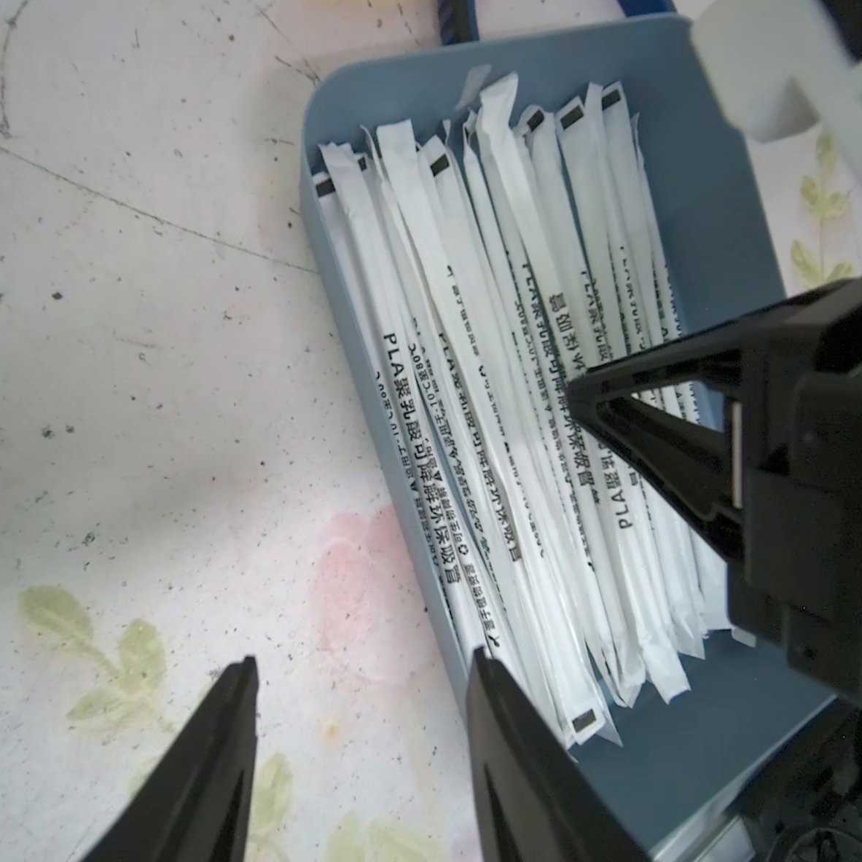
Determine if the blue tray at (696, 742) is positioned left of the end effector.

No

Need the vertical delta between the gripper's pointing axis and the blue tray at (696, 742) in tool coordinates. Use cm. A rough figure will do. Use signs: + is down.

+11

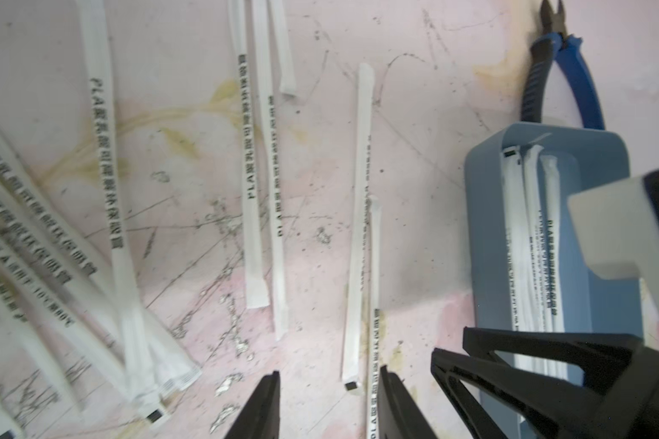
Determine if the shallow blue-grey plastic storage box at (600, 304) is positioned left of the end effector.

No

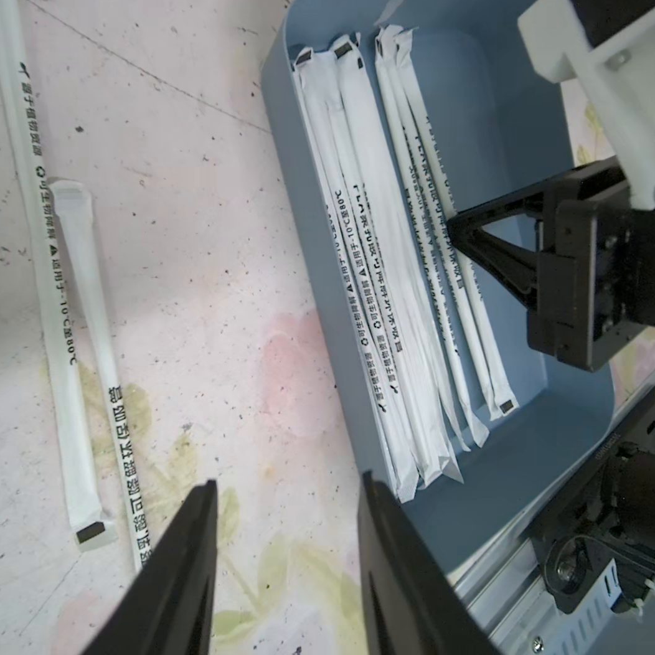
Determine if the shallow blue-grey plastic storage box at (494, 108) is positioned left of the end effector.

No

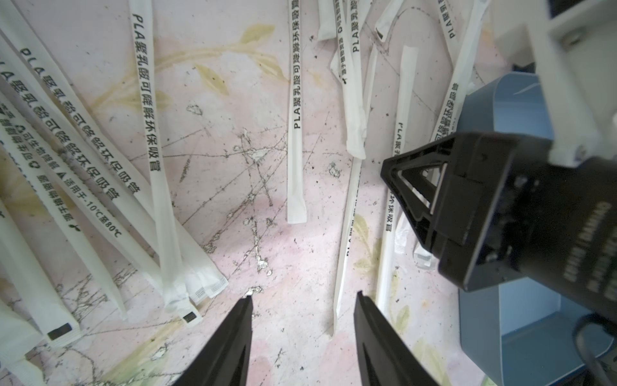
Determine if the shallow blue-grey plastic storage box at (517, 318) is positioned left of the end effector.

No

